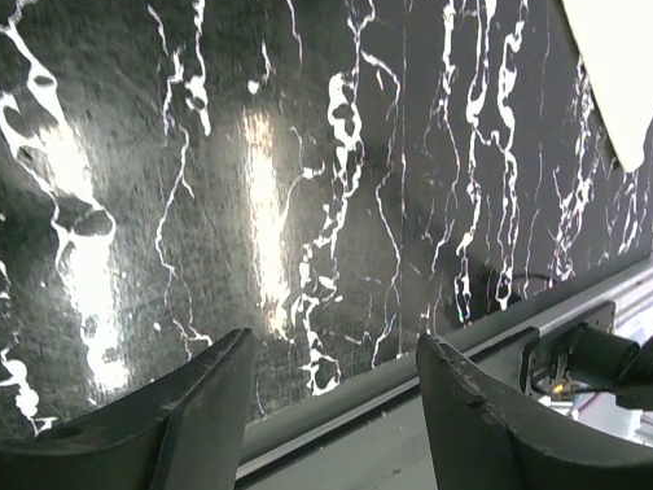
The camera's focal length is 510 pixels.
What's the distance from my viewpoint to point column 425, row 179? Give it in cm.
36.5
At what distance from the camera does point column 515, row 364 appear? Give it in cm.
49.6
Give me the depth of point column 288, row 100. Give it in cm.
28.3
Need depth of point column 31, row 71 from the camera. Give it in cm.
20.8
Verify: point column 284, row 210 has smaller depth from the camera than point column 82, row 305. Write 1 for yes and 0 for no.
0
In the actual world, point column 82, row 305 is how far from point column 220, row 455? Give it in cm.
15.6
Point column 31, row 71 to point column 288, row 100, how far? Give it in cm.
12.3
